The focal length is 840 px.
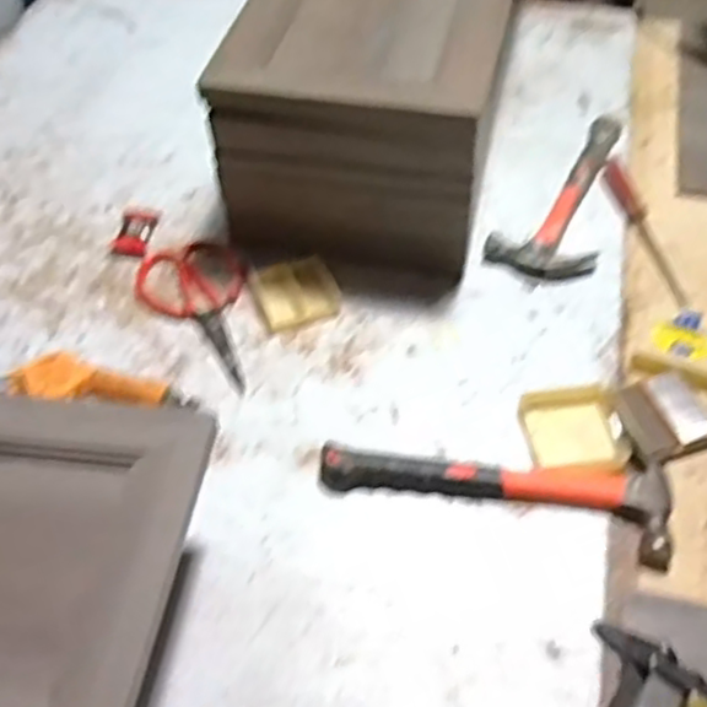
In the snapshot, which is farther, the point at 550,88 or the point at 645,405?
the point at 550,88

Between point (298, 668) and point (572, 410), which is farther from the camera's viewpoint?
point (572, 410)

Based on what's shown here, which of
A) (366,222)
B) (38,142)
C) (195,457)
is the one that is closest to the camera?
(195,457)

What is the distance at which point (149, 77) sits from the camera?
3.285 feet

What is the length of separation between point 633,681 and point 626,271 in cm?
53.6

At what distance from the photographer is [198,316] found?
76.3 cm

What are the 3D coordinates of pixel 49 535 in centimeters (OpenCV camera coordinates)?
(-18.4, 11.0, 51.6)

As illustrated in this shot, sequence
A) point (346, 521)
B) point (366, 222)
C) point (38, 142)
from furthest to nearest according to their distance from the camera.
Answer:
point (38, 142) → point (366, 222) → point (346, 521)

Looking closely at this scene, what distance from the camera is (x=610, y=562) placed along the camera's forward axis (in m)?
0.60

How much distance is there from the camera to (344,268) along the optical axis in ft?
2.58

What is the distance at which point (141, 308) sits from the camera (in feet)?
2.53

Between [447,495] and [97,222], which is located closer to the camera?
[447,495]

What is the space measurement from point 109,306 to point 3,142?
29.1cm

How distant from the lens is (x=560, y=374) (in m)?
0.72

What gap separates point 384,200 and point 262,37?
17.8 cm

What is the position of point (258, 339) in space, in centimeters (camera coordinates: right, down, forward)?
(-8.3, -1.2, 74.2)

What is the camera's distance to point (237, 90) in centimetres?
68.3

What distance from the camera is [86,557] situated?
1.653 ft

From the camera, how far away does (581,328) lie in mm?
747

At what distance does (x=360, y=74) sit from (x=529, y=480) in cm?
35.7

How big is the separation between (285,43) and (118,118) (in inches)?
11.91

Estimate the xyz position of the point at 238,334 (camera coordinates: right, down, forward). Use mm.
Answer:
(-101, -17, 746)

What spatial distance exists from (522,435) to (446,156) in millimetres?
236
